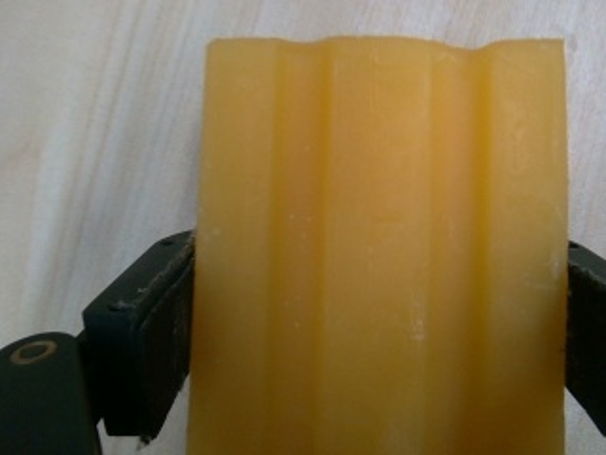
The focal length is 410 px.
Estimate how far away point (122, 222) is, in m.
0.113
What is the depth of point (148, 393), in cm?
6.7
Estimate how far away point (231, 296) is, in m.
0.074
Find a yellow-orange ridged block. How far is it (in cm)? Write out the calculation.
Location: (379, 190)
Edges: (196, 245), (567, 245)
Span in pixels = 567 - 196 = 371 px
True span ≈ 6.7 cm
Distance = focal length × true span / span in pixels = 410 × 6.7 / 371 = 7.4 cm
